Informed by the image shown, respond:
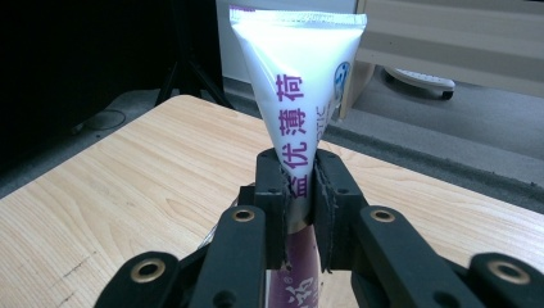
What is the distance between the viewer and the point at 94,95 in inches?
51.79

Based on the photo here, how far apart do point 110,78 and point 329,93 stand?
1530 millimetres

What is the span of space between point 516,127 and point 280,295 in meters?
1.757

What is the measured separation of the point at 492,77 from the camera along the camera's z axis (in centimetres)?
101.3

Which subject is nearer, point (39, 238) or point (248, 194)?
point (248, 194)

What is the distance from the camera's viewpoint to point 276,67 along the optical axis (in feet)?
0.267

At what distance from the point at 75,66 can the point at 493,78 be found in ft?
5.477

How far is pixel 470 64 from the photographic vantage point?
1026 mm

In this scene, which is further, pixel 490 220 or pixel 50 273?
pixel 490 220

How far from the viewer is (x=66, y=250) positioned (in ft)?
0.844

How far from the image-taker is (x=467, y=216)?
0.284 m

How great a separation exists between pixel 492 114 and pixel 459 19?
74.8 centimetres

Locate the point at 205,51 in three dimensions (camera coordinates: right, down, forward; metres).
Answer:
(-0.303, -0.481, 1.298)

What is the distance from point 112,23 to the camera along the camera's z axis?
1.232 meters

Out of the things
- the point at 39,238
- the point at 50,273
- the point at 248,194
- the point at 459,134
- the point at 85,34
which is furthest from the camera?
the point at 459,134

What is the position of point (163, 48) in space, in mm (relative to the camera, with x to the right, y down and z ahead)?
(-578, -576, 1496)

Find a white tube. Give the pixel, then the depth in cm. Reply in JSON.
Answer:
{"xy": [298, 71], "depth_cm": 8.2}

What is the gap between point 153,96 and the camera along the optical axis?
1.654 m
